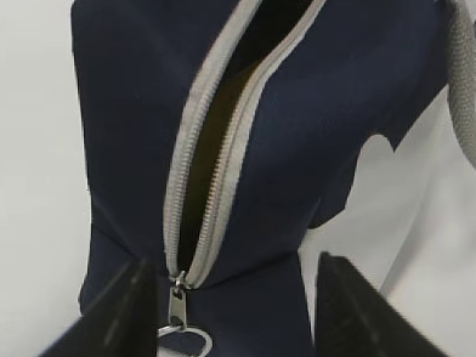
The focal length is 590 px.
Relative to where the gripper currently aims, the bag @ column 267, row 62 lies 1.3 cm to the right and 2.1 cm up.
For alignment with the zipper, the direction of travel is left.
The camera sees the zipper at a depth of 22.9 cm.
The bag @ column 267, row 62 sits 21.2 cm from the camera.
